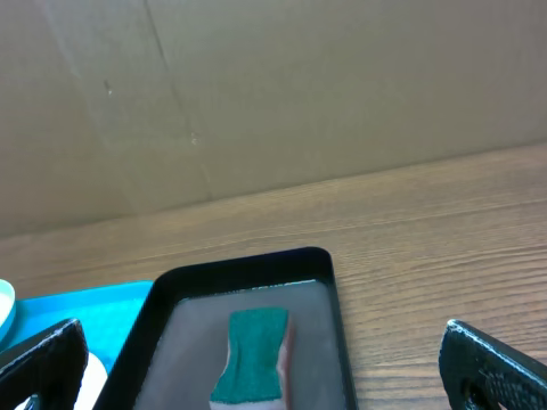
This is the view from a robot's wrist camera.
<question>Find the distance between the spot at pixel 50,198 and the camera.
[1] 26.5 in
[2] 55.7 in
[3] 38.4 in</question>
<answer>1</answer>
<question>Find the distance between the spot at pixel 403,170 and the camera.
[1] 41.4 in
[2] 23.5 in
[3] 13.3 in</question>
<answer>2</answer>
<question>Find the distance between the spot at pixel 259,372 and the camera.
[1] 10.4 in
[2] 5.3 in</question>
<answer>1</answer>
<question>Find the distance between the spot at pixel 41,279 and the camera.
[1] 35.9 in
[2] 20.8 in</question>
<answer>2</answer>
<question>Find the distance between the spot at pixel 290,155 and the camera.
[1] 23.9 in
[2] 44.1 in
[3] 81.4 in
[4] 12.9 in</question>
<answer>1</answer>
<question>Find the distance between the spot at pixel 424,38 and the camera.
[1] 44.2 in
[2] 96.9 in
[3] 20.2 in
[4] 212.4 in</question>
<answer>3</answer>
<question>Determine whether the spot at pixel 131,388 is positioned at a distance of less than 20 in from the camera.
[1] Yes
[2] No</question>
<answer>1</answer>
